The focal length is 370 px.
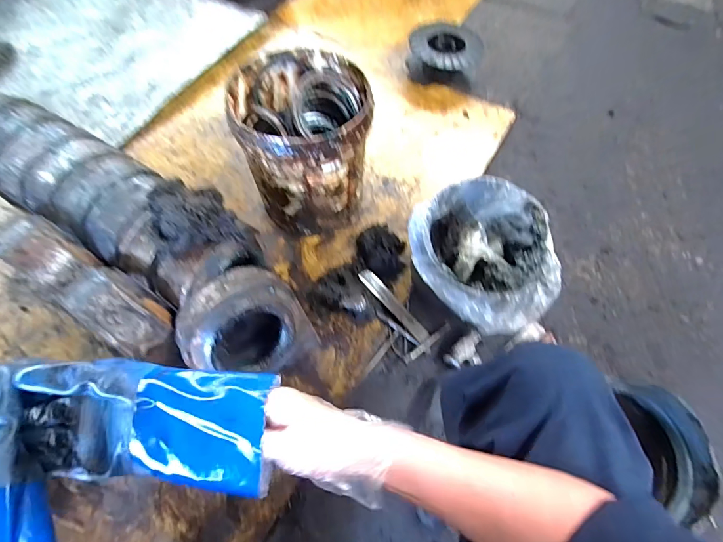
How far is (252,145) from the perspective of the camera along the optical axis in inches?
29.21

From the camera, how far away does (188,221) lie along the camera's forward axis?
69.1cm

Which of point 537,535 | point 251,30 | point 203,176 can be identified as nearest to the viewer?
point 537,535

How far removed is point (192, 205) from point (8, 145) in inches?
20.54

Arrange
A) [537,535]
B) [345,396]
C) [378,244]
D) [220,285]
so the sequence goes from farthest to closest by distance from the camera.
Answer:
1. [378,244]
2. [345,396]
3. [220,285]
4. [537,535]

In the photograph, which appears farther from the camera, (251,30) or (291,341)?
(251,30)

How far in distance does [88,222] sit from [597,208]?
1.33m

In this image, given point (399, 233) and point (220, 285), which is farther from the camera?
point (399, 233)

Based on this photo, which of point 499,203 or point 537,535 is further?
point 499,203

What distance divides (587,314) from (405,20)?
1.31m

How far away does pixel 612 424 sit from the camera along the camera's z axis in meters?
0.34

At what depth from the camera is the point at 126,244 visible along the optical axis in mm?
737

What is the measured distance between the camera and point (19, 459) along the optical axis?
0.31 meters

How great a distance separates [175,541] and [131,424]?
563mm

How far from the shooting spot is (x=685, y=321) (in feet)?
3.33

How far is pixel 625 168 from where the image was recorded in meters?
1.20

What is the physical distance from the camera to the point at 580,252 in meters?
1.07

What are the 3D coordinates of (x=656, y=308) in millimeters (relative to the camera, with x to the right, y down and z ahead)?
(807, 101, 1016)

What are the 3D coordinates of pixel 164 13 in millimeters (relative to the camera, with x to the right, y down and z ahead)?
(-758, -991, 1428)

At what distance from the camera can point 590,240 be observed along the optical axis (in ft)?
3.55

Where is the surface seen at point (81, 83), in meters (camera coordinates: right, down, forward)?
(-0.968, -0.648, 1.284)

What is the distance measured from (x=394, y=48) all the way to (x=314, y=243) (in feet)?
2.97

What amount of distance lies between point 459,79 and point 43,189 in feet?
4.16
